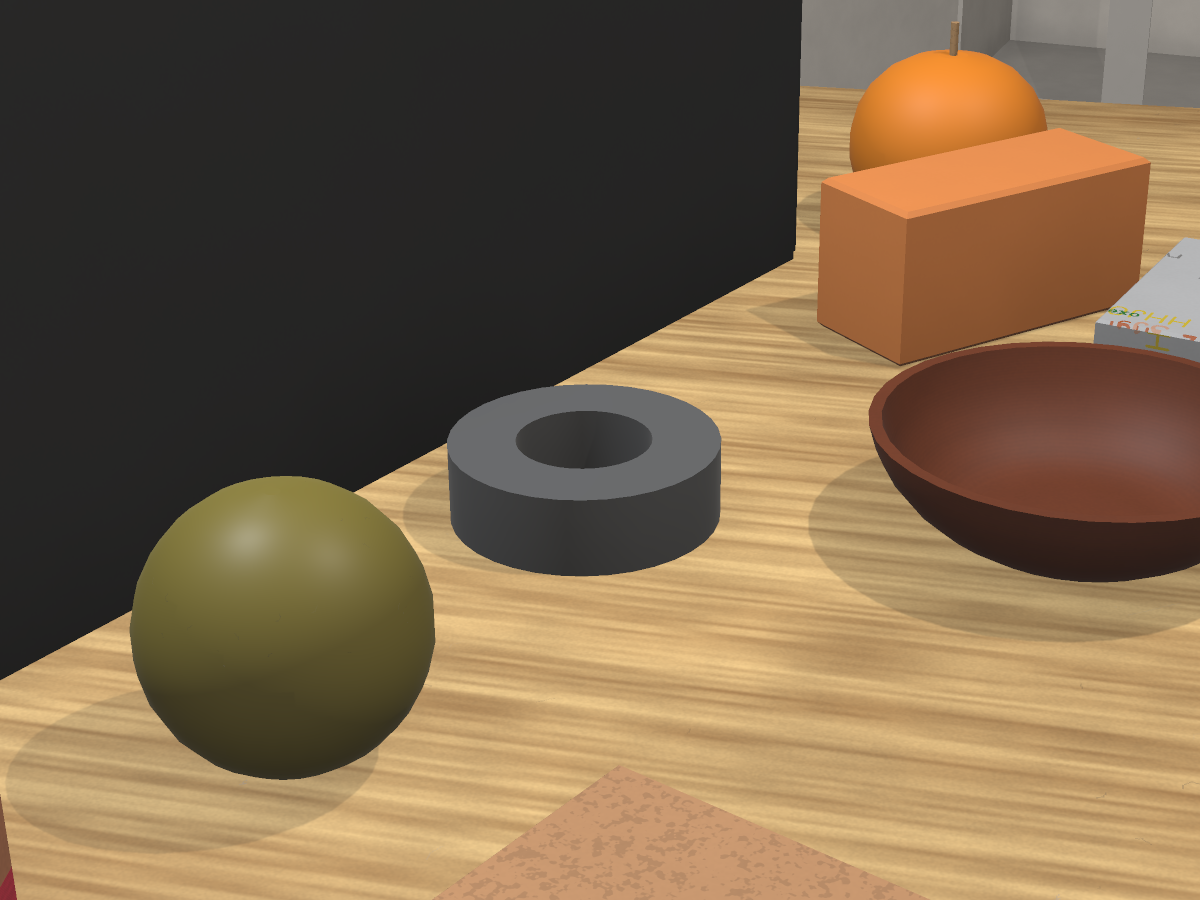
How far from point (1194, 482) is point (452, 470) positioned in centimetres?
17.3

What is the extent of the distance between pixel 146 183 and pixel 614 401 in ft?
0.432

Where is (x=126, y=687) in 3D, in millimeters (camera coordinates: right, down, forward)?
(-97, 49, 437)

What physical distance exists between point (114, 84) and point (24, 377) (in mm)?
61

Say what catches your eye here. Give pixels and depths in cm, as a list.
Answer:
- block [979,243]: 58.0 cm
- bowl [1051,456]: 51.6 cm

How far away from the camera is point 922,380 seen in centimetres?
50.9

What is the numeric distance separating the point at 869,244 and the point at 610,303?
0.072 m

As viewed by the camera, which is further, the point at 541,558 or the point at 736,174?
the point at 736,174

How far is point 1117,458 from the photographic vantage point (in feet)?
1.685

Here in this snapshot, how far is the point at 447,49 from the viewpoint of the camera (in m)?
0.505

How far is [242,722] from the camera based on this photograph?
378mm

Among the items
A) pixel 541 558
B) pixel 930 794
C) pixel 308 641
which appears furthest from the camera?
pixel 541 558

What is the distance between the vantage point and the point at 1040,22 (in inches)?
94.51

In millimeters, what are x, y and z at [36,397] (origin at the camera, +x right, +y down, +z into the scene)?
(-113, -11, 430)

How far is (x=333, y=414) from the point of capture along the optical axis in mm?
504

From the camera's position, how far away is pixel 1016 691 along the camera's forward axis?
16.98 inches

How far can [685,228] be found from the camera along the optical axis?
607 mm

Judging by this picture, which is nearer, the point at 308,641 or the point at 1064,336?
the point at 308,641
